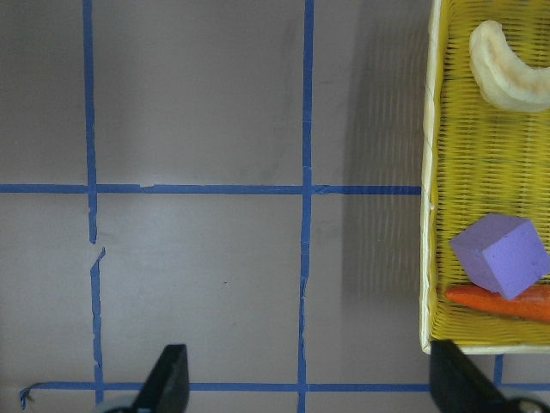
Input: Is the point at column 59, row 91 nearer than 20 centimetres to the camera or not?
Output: no
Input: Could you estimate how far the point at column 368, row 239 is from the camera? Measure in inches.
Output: Close to 18.3 inches.
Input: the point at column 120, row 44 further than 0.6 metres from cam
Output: no
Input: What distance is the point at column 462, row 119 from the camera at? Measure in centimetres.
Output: 44.6 centimetres or so.
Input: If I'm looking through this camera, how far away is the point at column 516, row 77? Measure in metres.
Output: Roughly 0.400 metres.
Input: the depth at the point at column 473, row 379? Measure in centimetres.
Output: Approximately 11.6 centimetres.
